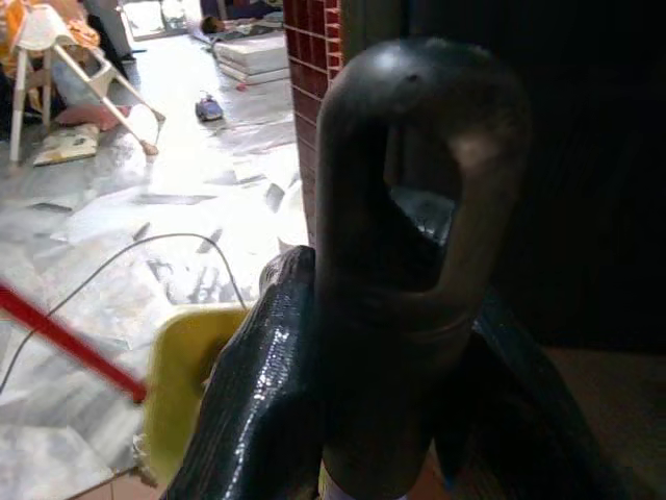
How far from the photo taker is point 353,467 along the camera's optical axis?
79 millimetres

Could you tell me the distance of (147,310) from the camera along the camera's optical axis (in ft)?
3.842

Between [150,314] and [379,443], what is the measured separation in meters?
1.214

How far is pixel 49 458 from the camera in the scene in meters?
0.866

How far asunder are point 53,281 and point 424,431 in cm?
150.4

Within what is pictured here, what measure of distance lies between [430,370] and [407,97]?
4.2cm

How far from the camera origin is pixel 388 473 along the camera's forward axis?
3.11 inches

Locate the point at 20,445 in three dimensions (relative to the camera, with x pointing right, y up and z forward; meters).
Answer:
(-0.654, -0.418, 0.893)

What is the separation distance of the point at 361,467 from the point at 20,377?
1.243 metres

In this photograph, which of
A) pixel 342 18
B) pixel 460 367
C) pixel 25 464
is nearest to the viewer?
pixel 460 367

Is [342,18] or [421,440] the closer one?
[421,440]

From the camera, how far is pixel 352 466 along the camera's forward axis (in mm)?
79

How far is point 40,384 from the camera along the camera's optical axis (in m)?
1.004

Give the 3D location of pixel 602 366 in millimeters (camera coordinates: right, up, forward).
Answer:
(619, -275, 966)

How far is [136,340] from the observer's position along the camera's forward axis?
109.2 centimetres

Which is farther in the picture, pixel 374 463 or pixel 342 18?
pixel 342 18

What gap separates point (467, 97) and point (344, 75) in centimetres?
2.1

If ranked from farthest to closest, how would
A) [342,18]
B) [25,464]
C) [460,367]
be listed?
[25,464]
[342,18]
[460,367]

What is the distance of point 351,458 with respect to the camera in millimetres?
77

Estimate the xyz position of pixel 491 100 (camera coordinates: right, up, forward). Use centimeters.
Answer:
(2.5, 2.3, 6.5)

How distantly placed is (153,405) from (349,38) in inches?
22.03

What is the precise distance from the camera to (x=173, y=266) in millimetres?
1320
